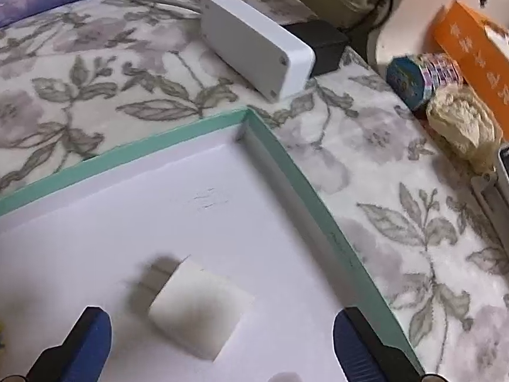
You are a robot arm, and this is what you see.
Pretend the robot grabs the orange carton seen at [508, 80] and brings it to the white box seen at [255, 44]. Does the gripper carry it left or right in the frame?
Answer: left
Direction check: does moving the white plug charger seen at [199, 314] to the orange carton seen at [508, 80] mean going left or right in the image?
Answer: right
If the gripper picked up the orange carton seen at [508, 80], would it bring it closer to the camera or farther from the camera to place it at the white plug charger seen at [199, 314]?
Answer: closer
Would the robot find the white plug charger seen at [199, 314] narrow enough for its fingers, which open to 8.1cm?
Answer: yep
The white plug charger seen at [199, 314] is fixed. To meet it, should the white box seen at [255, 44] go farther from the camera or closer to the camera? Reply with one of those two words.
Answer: closer
